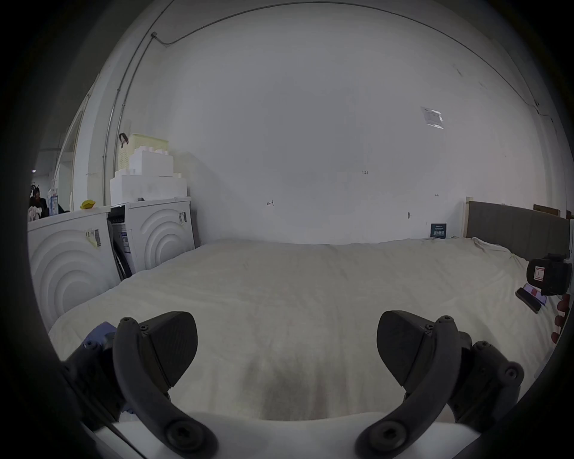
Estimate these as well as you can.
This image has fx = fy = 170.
Would you say the spot at (x=296, y=189) is behind the spot at (x=191, y=294), depth-wise, from the camera's view? (yes/no)
yes
How far away from the viewer does the spot at (x=158, y=223) sit?
80.7 centimeters
Which has the lower depth value, the spot at (x=284, y=136) or the spot at (x=230, y=233)?
the spot at (x=284, y=136)
